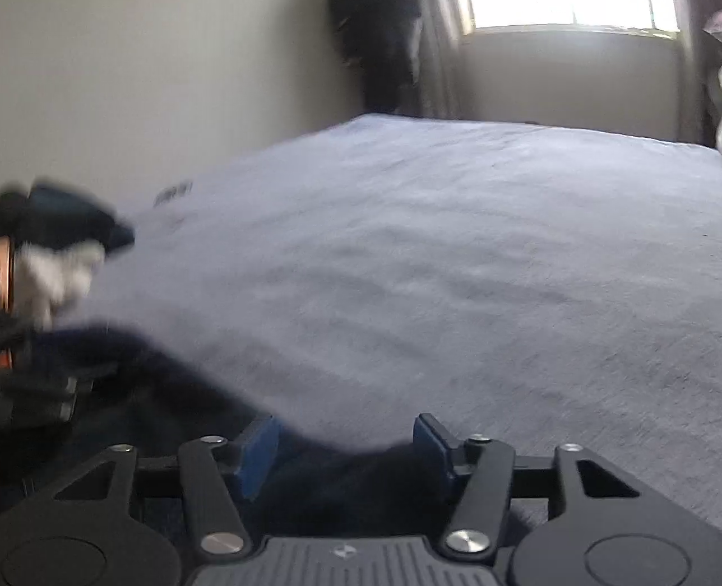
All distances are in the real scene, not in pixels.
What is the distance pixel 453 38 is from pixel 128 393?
8.282 ft

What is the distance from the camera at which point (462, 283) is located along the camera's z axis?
0.35 metres

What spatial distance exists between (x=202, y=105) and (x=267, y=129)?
1.282 ft

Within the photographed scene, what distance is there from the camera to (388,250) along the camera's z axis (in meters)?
0.44

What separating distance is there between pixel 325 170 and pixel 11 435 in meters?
0.81

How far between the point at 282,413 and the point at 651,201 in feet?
1.92

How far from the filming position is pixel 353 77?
2323 millimetres

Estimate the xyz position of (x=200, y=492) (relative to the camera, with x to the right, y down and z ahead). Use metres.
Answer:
(-0.030, 0.038, 0.069)

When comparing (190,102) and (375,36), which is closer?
(190,102)

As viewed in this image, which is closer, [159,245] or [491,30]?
[159,245]

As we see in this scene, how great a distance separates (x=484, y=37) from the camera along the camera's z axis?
2054 mm

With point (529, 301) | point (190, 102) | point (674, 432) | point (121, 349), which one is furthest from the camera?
point (190, 102)

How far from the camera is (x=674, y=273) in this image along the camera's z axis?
1.045 ft

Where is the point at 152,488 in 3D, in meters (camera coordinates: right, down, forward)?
(-0.047, 0.044, 0.078)

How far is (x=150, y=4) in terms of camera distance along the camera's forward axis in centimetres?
133.6

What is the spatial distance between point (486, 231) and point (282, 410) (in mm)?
318

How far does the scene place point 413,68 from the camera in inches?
81.61

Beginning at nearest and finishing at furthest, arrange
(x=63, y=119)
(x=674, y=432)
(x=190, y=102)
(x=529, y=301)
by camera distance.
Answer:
(x=674, y=432) → (x=529, y=301) → (x=63, y=119) → (x=190, y=102)

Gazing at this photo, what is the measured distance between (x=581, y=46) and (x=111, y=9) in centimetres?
229.6

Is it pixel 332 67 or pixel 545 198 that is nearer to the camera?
pixel 545 198

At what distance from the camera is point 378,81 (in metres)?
2.20

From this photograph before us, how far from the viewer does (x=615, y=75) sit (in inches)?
66.82

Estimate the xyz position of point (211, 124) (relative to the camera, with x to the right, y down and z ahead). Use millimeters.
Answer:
(-691, -802, 1752)
